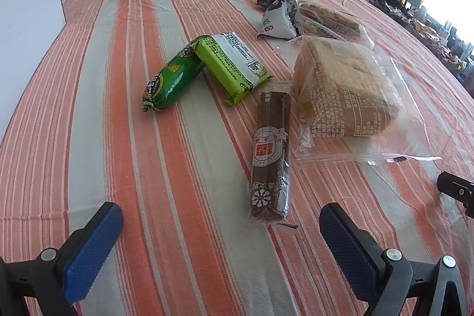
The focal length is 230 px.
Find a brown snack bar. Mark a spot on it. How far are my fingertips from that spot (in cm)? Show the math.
Where the fingertips would meet: pixel (219, 197), depth ≈ 13.1 cm
Brown snack bar: pixel (270, 181), depth ≈ 11.3 cm
Ahead = object depth - fingertip depth = 11.3 - 13.1 = -1.8 cm
Right of the fingertips ≈ 2.5 cm
Down from the fingertips ≈ -1.2 cm
Distance = sqrt(ahead^2 + right^2 + down^2) = sqrt((-1.8)^2 + 2.5^2 + (-1.2)^2) = 3.3 cm
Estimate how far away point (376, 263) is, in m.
0.057
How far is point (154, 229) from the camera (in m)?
0.107
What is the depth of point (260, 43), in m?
0.227
